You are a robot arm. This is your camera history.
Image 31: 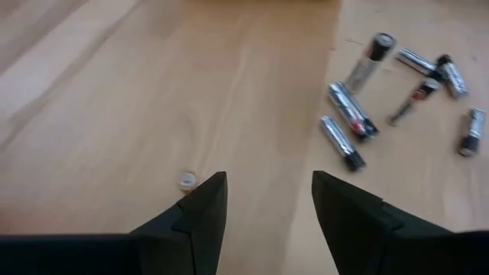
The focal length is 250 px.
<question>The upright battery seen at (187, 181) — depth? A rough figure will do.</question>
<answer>16 cm</answer>
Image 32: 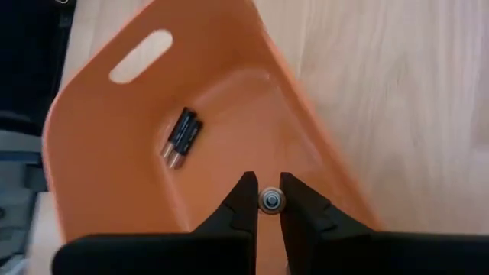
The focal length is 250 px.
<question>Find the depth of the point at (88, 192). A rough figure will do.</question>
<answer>15 cm</answer>
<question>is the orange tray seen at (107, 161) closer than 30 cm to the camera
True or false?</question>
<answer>true</answer>
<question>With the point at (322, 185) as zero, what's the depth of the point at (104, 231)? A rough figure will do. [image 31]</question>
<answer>4 cm</answer>
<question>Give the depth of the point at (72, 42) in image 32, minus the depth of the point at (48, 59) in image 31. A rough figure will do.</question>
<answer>10 cm</answer>
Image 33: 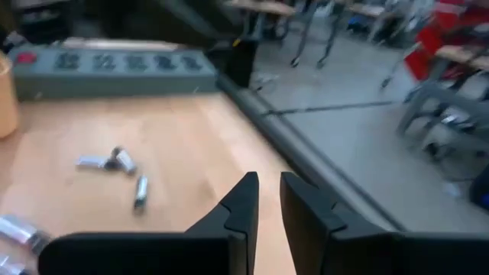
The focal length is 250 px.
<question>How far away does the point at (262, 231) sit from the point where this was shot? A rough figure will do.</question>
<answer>25 cm</answer>
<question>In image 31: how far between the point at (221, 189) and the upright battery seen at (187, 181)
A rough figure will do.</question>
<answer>7 cm</answer>
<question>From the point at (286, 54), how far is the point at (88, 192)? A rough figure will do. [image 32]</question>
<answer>16 cm</answer>
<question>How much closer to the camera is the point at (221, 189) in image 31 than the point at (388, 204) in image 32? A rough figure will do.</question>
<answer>5 cm</answer>
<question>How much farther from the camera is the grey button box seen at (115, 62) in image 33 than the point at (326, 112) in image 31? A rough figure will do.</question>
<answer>23 cm</answer>
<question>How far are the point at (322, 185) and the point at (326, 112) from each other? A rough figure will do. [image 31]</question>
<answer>11 cm</answer>
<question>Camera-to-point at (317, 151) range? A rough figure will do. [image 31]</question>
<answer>17 cm</answer>
